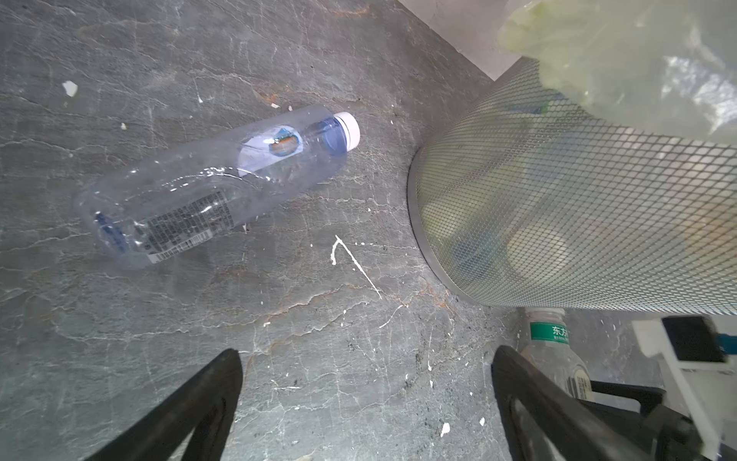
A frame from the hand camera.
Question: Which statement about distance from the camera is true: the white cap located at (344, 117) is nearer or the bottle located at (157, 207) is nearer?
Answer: The bottle is nearer.

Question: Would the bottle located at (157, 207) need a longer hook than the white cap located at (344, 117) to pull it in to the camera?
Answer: No.

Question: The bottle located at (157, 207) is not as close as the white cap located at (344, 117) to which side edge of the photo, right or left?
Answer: Right.

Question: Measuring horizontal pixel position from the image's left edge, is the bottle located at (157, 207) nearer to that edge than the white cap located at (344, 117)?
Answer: Yes.

